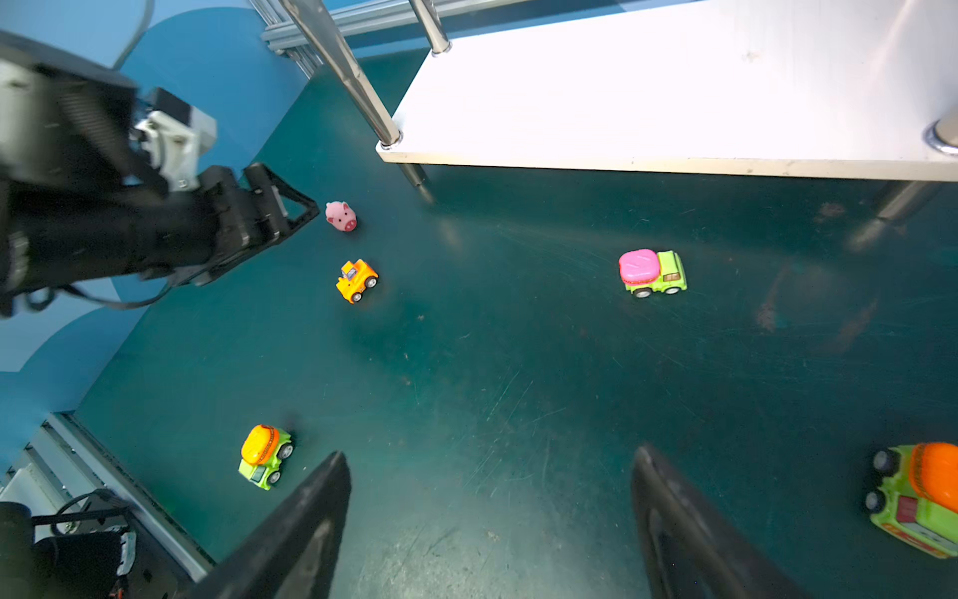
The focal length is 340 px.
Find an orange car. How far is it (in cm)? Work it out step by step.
Location: (357, 279)
Endpoints: (341, 293), (369, 265)
Span in the image = sqrt((369 - 341)^2 + (293 - 265)^2) = 40 px
True span: about 4.3 cm
Depth = focal length * true span / span in the image = 340 * 4.3 / 40 = 36.5 cm
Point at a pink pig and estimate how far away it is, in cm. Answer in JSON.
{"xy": [341, 215], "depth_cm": 44.5}
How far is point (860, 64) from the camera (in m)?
0.25
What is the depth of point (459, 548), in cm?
25.6
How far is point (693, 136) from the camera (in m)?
0.28
